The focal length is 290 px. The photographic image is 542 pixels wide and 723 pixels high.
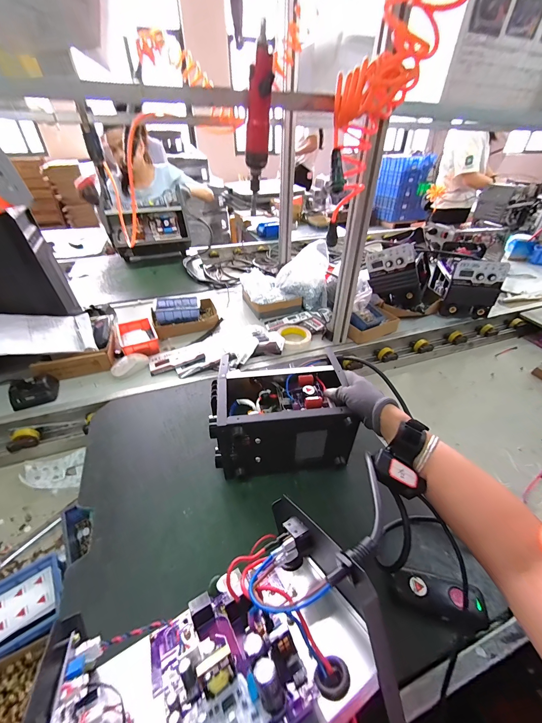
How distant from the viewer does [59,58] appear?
0.380 m

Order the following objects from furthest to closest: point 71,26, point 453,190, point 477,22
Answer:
point 453,190 > point 477,22 > point 71,26

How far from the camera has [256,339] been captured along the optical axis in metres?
0.841

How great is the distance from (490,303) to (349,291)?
0.561 meters

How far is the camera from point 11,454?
2.032 ft

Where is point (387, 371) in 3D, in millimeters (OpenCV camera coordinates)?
(356, 29, 874)

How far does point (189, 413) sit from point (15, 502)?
1.211 ft

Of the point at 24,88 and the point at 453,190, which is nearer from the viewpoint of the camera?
the point at 24,88

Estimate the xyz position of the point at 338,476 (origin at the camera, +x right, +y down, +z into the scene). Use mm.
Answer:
(125, 213, 527)

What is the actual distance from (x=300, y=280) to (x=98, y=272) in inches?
38.04

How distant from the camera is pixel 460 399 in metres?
0.800

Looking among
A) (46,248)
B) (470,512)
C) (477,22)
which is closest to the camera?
(470,512)

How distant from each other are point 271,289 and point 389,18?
27.54 inches

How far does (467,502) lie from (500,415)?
62.1 cm

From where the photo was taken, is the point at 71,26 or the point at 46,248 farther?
the point at 46,248

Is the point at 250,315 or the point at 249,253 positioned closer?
the point at 250,315

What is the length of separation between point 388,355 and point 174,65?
99.8cm

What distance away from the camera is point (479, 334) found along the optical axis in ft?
3.435

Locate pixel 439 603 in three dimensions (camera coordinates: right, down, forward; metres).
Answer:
(0.220, 0.316, 0.373)

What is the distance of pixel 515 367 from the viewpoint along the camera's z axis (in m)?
0.953

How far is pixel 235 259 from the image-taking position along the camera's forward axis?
65.40 inches

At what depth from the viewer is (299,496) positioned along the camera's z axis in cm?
49.2

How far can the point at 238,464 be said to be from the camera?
0.502m
